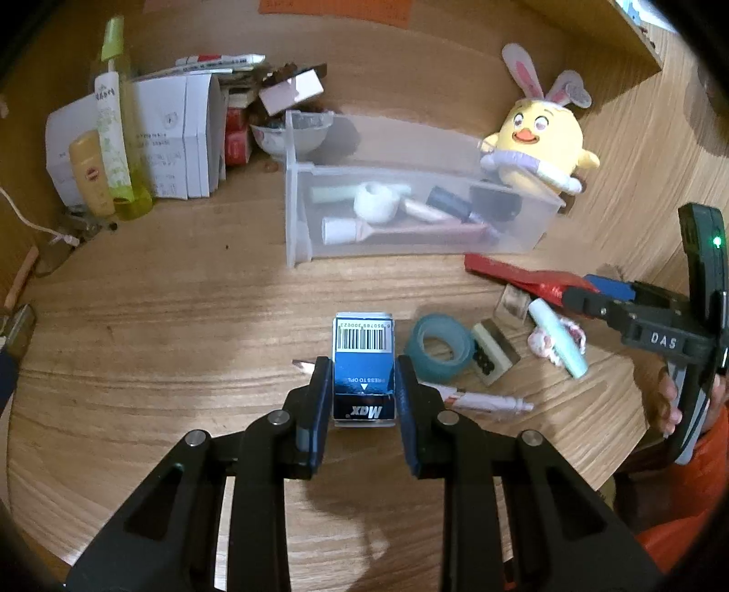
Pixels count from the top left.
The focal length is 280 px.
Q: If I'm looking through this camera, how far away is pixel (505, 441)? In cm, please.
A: 7.0 centimeters
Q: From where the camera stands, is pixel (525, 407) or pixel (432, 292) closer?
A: pixel (525, 407)
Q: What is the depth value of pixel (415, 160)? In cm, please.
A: 32.1 centimeters
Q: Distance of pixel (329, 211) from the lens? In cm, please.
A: 17.4 centimeters
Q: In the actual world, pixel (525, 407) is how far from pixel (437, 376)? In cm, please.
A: 6.2 centimeters
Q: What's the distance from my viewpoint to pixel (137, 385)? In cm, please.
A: 11.6 centimeters
